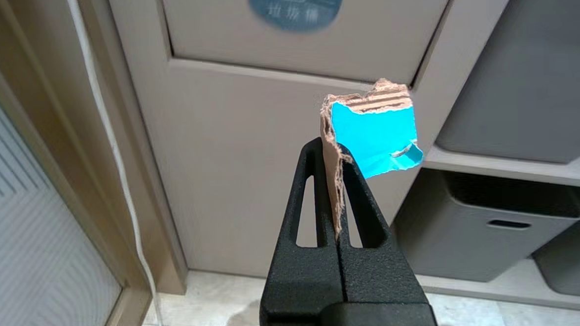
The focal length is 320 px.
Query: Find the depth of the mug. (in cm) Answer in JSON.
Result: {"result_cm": null}
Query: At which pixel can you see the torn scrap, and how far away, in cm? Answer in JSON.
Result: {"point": [371, 131], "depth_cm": 13.4}
